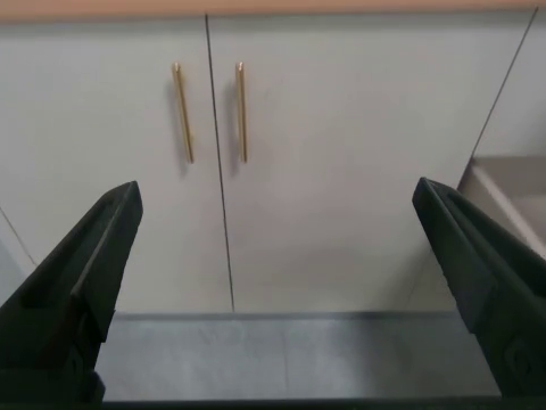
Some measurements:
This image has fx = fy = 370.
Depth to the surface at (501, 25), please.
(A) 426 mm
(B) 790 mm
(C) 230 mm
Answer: A
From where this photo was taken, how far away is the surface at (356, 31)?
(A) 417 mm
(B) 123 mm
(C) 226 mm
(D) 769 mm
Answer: A
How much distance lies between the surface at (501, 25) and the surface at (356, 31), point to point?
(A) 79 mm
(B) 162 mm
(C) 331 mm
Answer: B
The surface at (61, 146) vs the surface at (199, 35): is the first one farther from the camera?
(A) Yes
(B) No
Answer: A
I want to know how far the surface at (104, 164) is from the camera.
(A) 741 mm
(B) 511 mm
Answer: B
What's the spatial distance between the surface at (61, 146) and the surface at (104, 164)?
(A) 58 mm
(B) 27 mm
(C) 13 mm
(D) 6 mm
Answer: A
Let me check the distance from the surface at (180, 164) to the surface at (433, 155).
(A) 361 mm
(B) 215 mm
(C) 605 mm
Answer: A
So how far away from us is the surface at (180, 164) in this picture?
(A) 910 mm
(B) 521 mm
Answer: B
